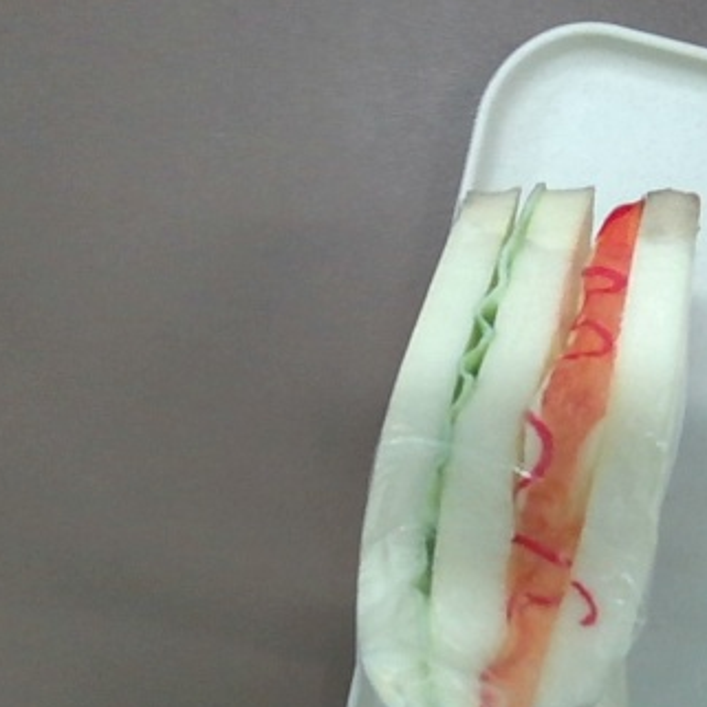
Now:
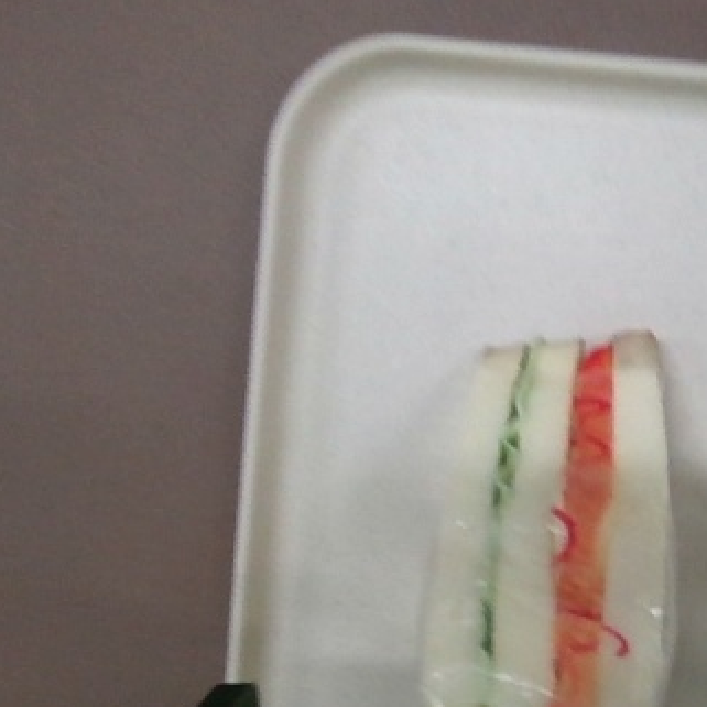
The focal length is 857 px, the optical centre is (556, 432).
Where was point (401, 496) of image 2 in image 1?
hidden
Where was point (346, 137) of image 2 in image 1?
[542, 102]
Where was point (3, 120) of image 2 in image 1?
[231, 41]
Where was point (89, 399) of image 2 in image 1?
[279, 298]
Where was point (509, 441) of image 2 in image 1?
moved
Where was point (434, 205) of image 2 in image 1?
[609, 172]
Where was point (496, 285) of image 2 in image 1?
hidden
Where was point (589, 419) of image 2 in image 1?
moved
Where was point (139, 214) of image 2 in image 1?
[345, 142]
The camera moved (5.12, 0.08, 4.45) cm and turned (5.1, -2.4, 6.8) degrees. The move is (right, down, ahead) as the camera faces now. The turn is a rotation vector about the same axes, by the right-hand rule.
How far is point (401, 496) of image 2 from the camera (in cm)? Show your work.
In image 1: hidden, so can't triangulate
Depth ≈ 23.4 cm
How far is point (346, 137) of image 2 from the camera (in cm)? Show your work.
In image 1: (542, 102)
Lens distortion: small
With the camera's turn undone = (542, 102) rotated by (-5.1, 2.4, -6.8) degrees = (544, 189)
Shift in x = 544 - 346 = 198 px
Pixels from centre = 544 - 556 = -12 px
Depth = (focal length · move right - pixels from centre · move ahead) / shift = (857 · 5.12 - (-12) · 4.45) / 198 = (4387.84 - (-53.4)) / 198 = 4441.24 / 198 = 22.4 cm
